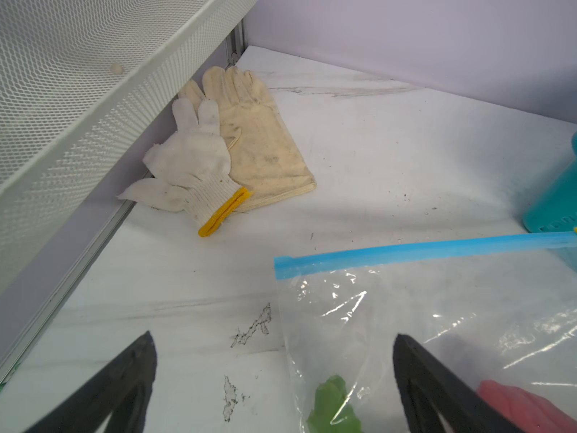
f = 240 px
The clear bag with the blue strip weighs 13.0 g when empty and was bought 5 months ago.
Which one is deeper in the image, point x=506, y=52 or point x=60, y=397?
point x=506, y=52
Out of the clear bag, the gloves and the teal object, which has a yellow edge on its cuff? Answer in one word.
Gloves
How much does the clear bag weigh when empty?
The clear bag weighs 13.0 g when empty.
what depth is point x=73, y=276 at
about 234mm
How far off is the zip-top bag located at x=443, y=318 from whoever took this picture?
about 240mm
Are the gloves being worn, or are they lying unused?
The gloves are lying unused on the white surface.
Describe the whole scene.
A white marble-patterned surface holds some light-coloured gloves near the back and a clear bag with a blue strip at the front, with something green and something red showing at the bag. A white perforated panel sits at the upper left, and part of a teal object shows at the right edge. Two dark gripper fingers reach in from the bottom.
